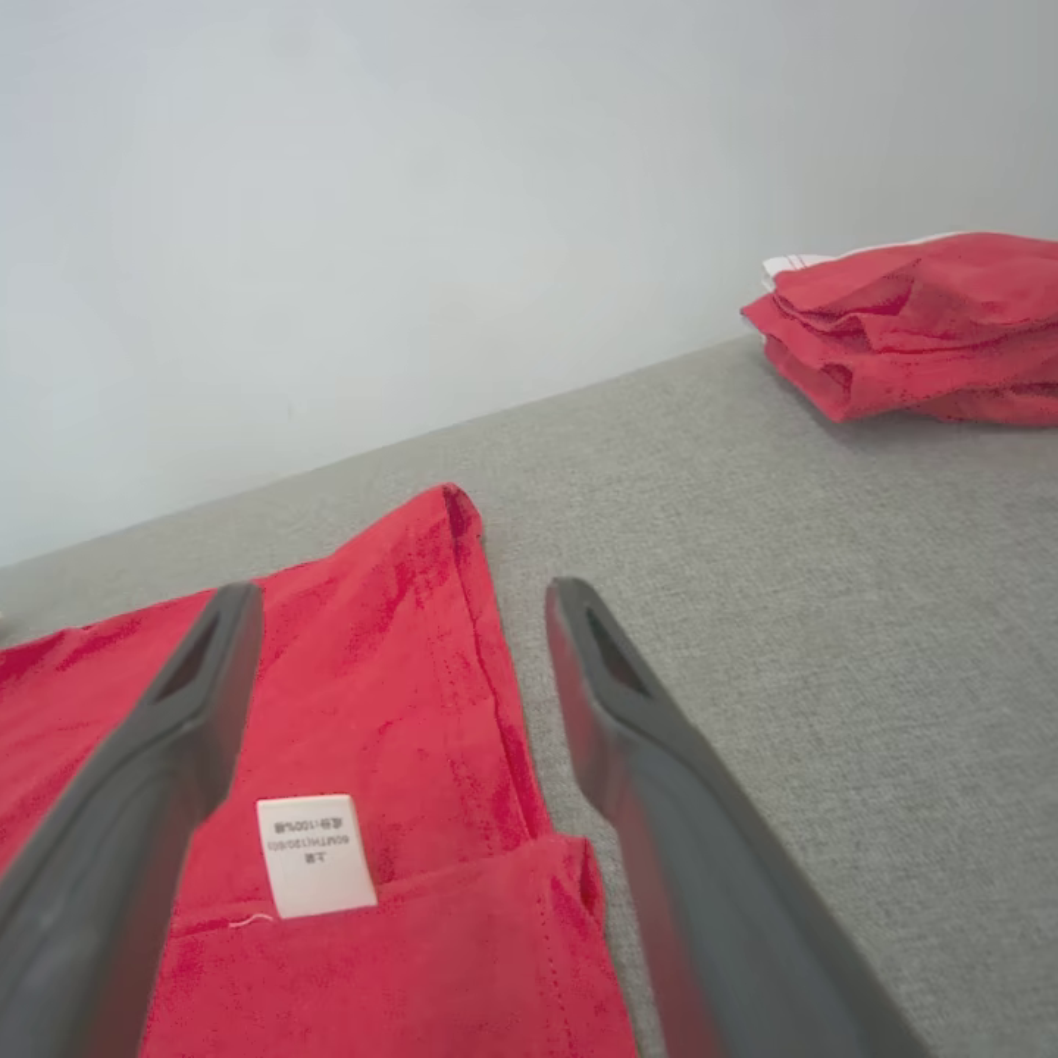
1. Looking at the label, how wide is it? In centimeters, please. Just the number.
2.5
2. Checking: how far is the label from my camera right now? In centimeters, please. Just the number.
18.2
